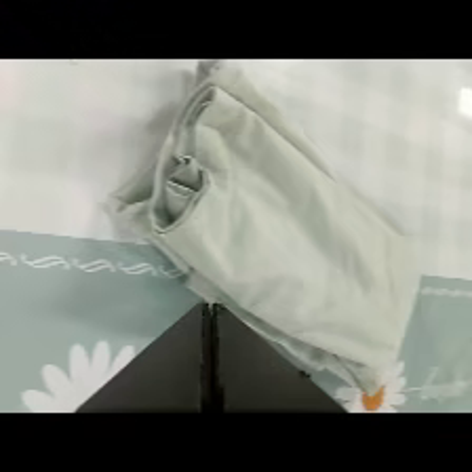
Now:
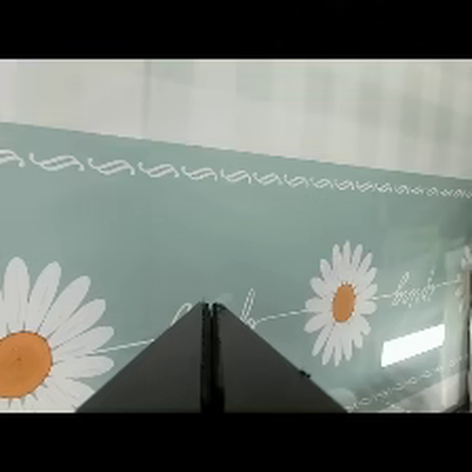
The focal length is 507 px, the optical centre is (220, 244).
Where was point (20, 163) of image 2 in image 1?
[112, 270]
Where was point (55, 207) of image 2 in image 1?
[135, 303]
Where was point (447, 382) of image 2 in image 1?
out of view
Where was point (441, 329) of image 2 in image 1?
out of view
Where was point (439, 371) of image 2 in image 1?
out of view
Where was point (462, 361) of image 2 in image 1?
out of view
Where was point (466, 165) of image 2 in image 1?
out of view
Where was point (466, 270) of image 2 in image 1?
out of view
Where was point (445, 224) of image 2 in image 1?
out of view
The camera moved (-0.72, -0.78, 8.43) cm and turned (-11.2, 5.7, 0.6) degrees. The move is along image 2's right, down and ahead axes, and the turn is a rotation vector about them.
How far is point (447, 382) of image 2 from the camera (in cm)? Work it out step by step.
Same point in image 1: out of view, so can't triangulate
Depth by eye ≈ 67.3 cm
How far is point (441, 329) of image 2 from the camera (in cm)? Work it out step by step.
Same point in image 1: out of view, so can't triangulate
Depth by eye ≈ 64.3 cm
